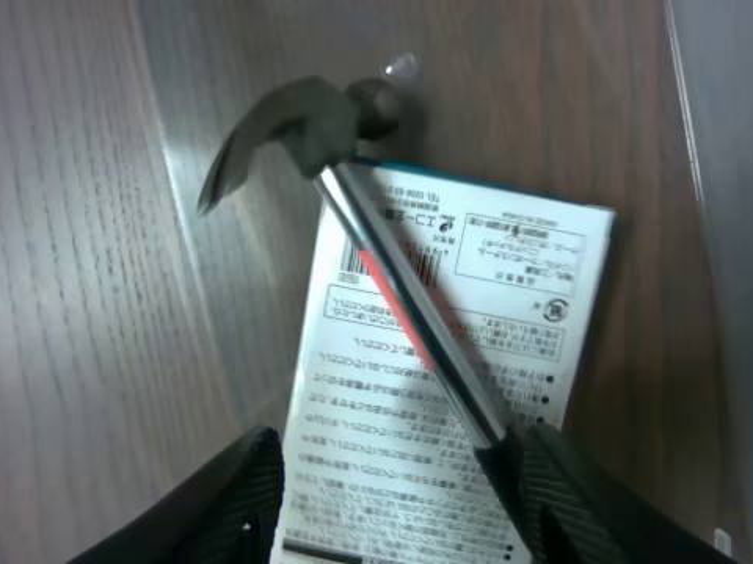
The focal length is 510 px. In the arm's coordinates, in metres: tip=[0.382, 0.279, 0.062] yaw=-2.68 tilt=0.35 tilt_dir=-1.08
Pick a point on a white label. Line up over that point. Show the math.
White label: pixel (389, 498)
Where the gripper would land: (395, 395)
Offset right in the picture ≈ -0.001 m
Offset up in the picture ≈ -0.030 m
Picture right, in the arm's axes = (cos(yaw), sin(yaw)) = (cos(-2.68), sin(-2.68)) = (-0.895, -0.445)
Picture up, in the arm's axes = (-sin(yaw), cos(yaw)) = (0.445, -0.895)
Move = offset right × picture right + offset up × picture up = -0.001 × (-0.895, -0.445) + (-0.030) × (0.445, -0.895) = (-0.012, 0.027) m
New position = tip + move = (0.382, 0.279) + (-0.012, 0.027) = (0.370, 0.306) m
Distance to move = √((-0.012)² + 0.027²) = 0.030 m
Lined up before moving (within 0.02 m)? 0.030 ≥ 0.02, so no
